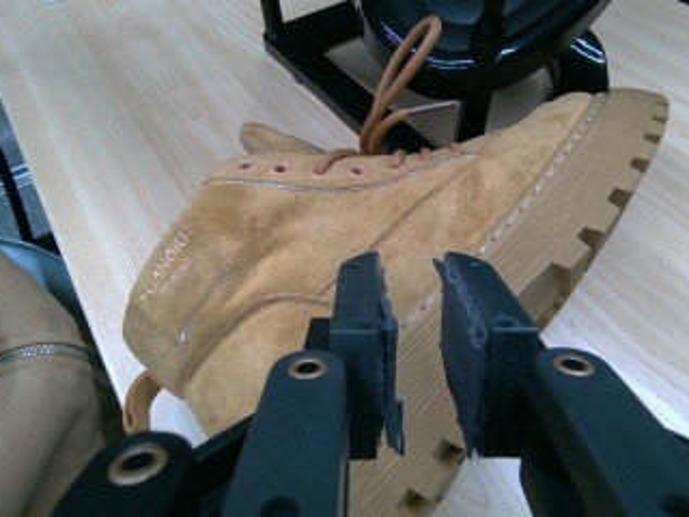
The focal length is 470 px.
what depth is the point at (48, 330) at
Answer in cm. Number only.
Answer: 28.9
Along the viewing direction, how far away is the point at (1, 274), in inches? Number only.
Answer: 12.0
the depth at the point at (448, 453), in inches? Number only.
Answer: 5.5
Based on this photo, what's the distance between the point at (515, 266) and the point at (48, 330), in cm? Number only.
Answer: 27.2
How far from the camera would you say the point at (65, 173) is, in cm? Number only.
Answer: 35.0
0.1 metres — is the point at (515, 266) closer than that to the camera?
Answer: No
